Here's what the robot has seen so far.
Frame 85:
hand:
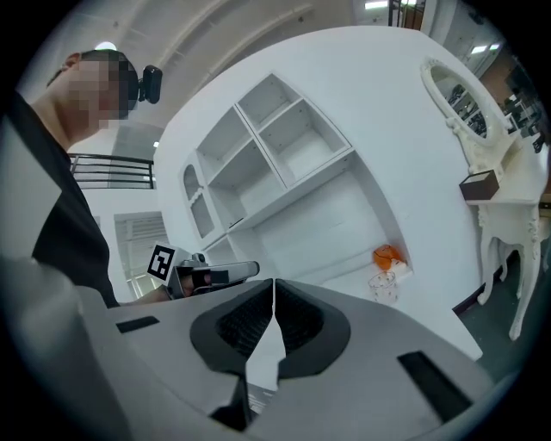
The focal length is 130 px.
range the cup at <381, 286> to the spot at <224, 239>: 77.1 centimetres
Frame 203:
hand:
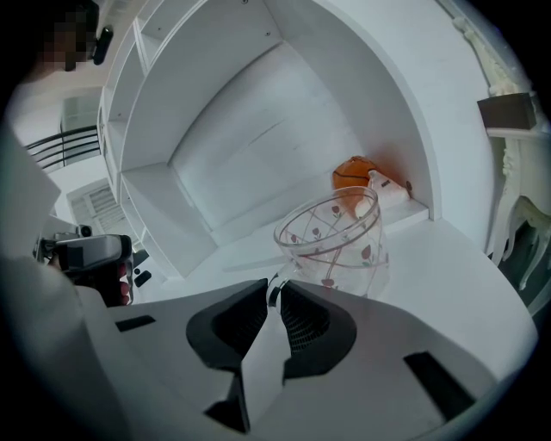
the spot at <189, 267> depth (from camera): 46.9 centimetres
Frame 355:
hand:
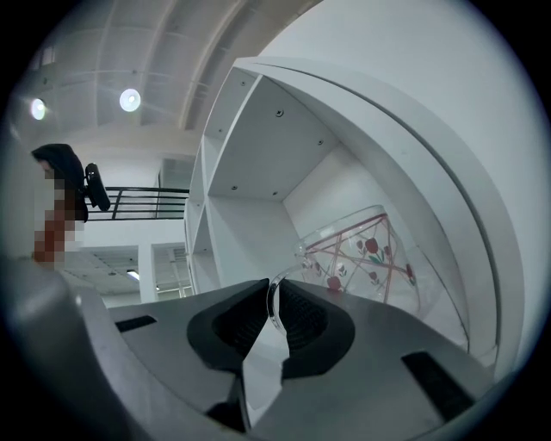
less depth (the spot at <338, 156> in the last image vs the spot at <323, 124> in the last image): The spot at <323, 124> in the last image
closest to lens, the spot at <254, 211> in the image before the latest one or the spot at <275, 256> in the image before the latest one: The spot at <275, 256> in the image before the latest one
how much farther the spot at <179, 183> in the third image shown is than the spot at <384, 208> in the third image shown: 306.5 centimetres
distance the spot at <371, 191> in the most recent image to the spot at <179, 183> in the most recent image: 443.7 centimetres
